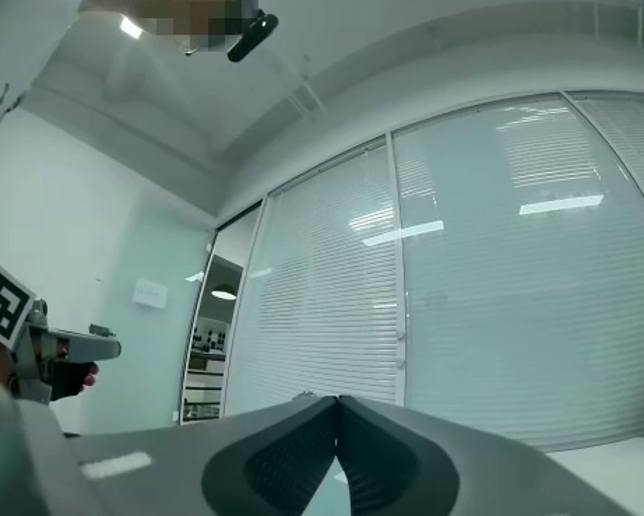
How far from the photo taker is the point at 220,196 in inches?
95.60

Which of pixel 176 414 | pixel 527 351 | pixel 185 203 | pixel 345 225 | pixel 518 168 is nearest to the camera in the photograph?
pixel 527 351

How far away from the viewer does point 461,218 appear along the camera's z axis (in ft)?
2.317

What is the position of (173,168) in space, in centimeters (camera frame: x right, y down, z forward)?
(-163.7, -103.5, 207.3)

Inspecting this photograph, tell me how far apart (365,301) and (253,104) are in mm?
2244

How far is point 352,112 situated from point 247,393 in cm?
202.7

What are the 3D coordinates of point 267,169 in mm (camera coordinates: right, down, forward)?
(-506, -824, 1921)

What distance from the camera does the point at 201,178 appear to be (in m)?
2.307

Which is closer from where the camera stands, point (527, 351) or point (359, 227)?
point (527, 351)

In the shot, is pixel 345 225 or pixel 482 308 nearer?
pixel 482 308

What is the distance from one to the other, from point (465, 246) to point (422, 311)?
27.9 cm

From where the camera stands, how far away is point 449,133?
0.901 meters

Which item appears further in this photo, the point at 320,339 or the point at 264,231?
the point at 264,231

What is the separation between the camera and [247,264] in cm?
147.4

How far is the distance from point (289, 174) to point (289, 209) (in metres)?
0.351

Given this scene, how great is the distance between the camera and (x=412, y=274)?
2.423ft

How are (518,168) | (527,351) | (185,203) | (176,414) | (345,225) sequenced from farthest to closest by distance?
1. (185,203)
2. (176,414)
3. (345,225)
4. (518,168)
5. (527,351)

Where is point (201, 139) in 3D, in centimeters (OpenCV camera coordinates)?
(-144.9, -147.0, 228.9)

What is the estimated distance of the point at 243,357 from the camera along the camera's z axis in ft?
3.668

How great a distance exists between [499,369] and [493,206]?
0.572 m

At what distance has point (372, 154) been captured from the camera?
47.05 inches

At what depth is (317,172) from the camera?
145.2 cm

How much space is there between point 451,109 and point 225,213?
2.097 metres
